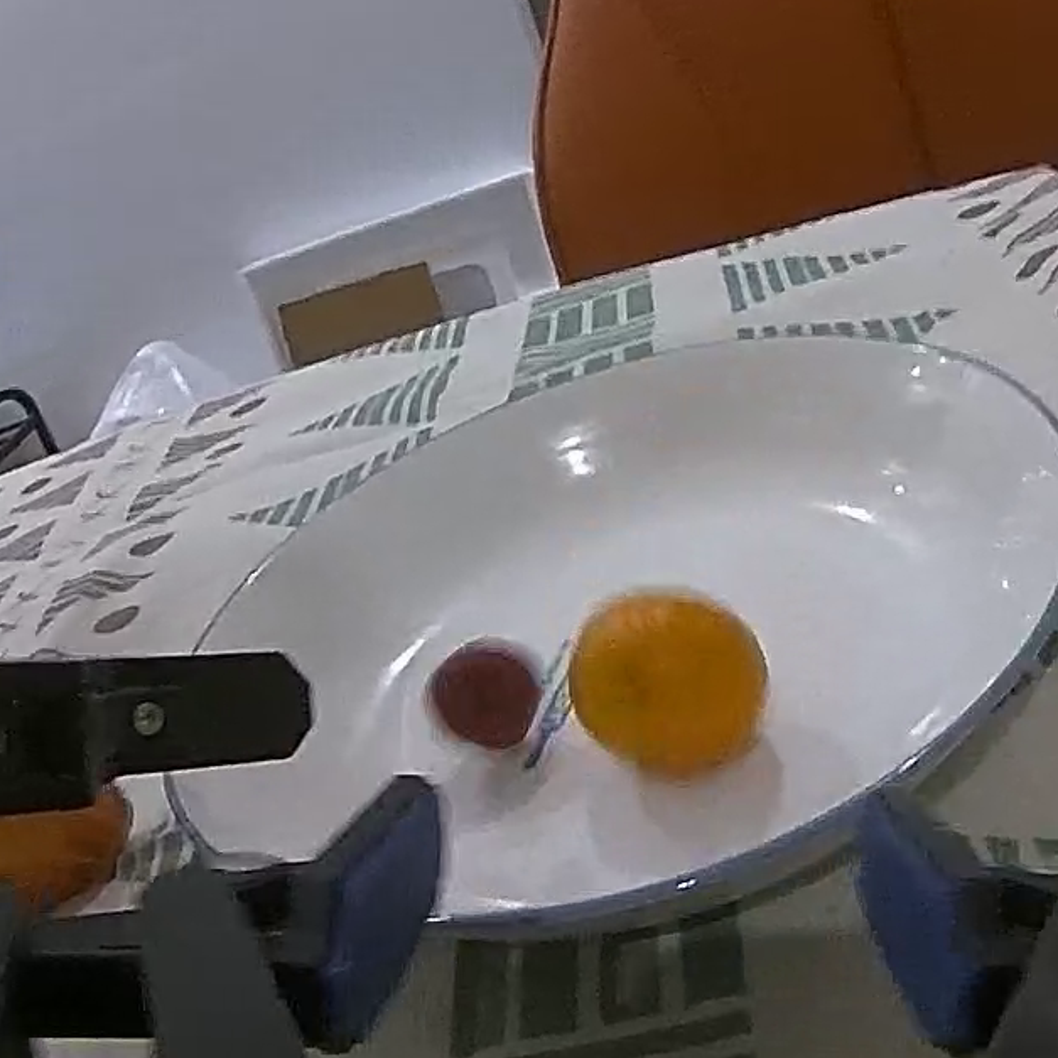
Is the strip of image to the left of the white plate at pixel (949, 439) narrower than the strip to its right? Format: JSON

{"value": "no"}

If a person described the orange at pixel (670, 679) as being to the left of the small dark red fruit at pixel (485, 692) here, did they make an error? Format: JSON

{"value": "yes"}

Suppose the orange at pixel (670, 679) and the small dark red fruit at pixel (485, 692) trade spots. Would the orange at pixel (670, 679) then be the one farther right in the image? Format: JSON

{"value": "no"}

